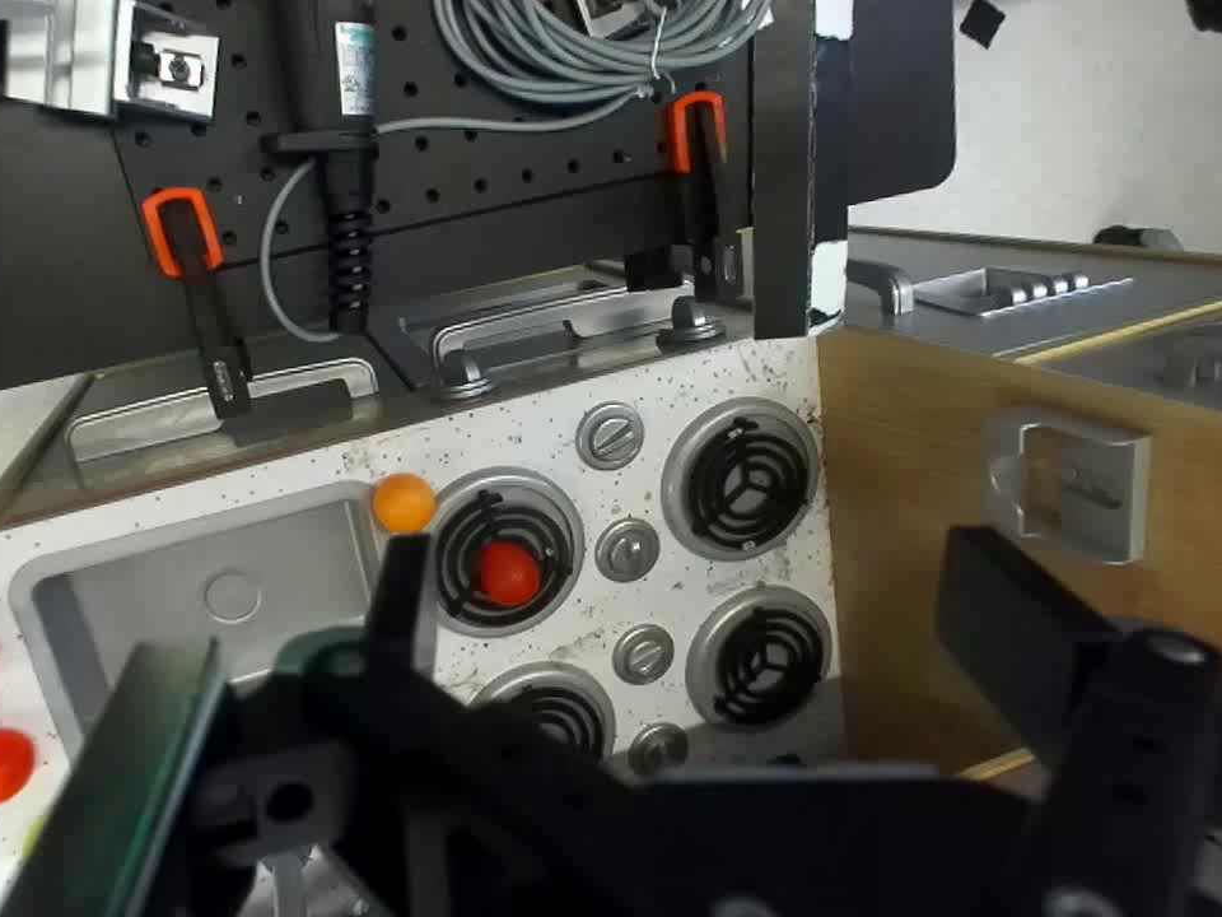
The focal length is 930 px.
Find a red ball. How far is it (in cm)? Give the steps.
Location: (507, 564)
Edge pixels: (509, 541), (509, 606)
Apparent span = 606 - 541 = 65 px
Actual span: about 4.7 cm
Depth = focal length * actual span / apparent span = 930 * 4.7 / 65 = 67.2 cm
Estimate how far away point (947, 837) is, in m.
0.09
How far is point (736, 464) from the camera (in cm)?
72.1
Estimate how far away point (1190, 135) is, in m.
1.55
